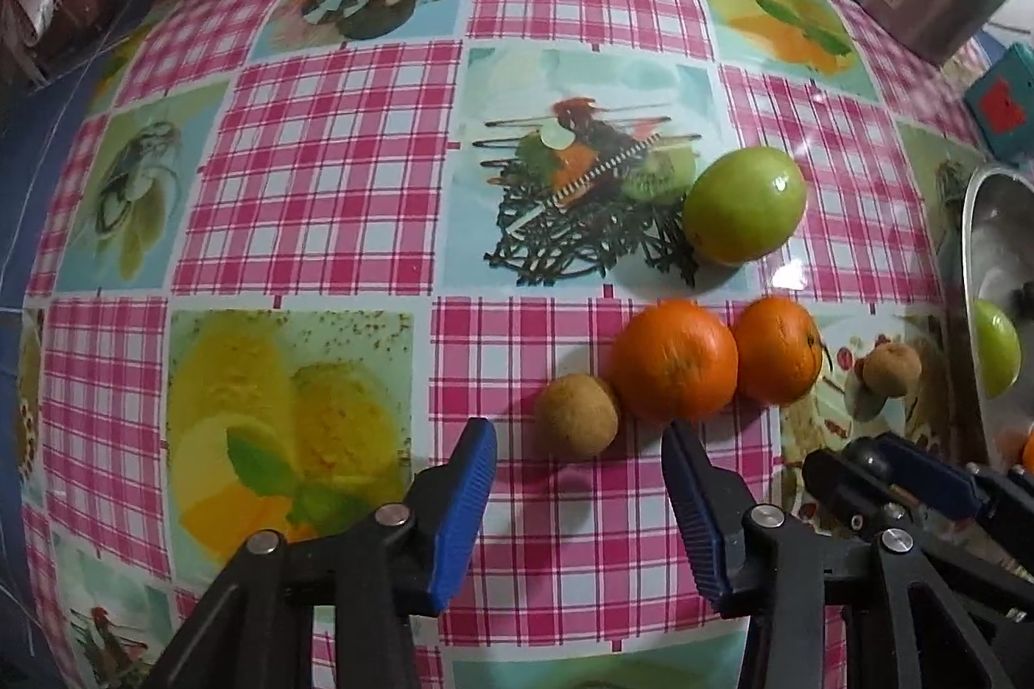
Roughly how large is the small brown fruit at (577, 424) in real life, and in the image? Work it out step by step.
Physical size ≈ 2.7 cm
Opposite edges: (570, 373), (583, 461)
Apparent size = √((583 - 570)² + (461 - 373)²) = 89 px
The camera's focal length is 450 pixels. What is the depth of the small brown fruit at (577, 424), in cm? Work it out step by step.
Depth = focal length × physical size / apparent size = 450 × 2.7 / 89 = 13.7 cm
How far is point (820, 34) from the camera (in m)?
0.220
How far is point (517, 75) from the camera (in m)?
0.180
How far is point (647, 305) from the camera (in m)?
0.162
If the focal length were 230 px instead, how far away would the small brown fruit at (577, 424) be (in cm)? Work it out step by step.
Depth = focal length × physical size / apparent size = 230 × 2.7 / 89 = 7.0 cm
